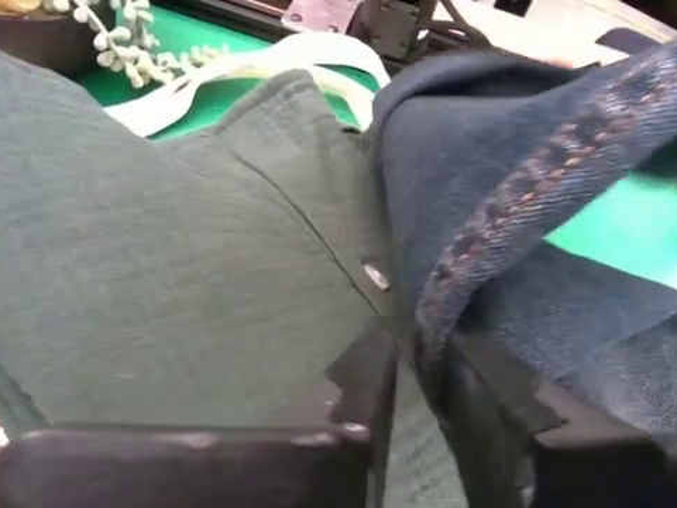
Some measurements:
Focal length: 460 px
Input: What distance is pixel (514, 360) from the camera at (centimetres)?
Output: 7.8 centimetres.
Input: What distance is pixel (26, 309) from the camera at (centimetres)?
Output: 12.3 centimetres.
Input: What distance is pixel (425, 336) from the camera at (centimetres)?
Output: 9.7 centimetres.
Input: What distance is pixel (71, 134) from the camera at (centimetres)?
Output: 14.5 centimetres.
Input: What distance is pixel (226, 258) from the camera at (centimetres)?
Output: 14.7 centimetres.
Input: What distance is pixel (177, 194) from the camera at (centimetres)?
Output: 15.1 centimetres.
